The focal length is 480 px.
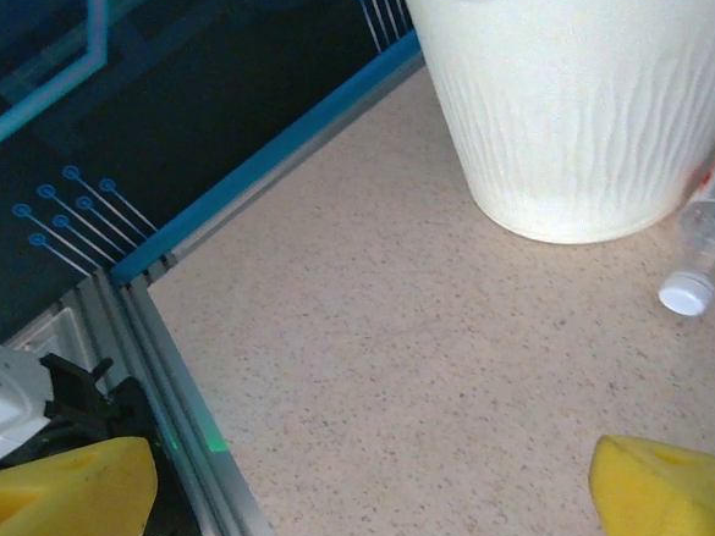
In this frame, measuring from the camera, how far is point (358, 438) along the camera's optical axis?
15.86 inches

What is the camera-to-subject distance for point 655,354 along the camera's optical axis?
1.179 feet

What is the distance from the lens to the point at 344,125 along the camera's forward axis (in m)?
0.673

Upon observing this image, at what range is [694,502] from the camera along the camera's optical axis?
6.4 centimetres

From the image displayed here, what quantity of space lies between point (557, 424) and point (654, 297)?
134 mm

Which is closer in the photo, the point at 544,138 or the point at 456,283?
the point at 544,138

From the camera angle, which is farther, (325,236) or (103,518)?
(325,236)

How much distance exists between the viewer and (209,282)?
576 mm

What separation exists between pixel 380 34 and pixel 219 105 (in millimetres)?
268

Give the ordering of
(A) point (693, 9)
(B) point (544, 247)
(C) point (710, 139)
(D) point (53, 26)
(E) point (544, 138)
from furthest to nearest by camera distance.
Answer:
(D) point (53, 26), (B) point (544, 247), (C) point (710, 139), (E) point (544, 138), (A) point (693, 9)

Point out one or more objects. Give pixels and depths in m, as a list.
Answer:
- white-capped bottle (704,260): 0.346 m

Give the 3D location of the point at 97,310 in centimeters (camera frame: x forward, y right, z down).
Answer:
(62.2, -33.9, 5.6)

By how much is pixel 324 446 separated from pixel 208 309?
0.228 metres

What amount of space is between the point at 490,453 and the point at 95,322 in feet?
1.663

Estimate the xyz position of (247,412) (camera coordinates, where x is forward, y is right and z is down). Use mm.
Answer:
(457, -106, 139)

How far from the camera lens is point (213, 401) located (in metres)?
0.478

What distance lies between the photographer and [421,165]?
1.843 feet

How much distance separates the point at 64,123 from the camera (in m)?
0.557
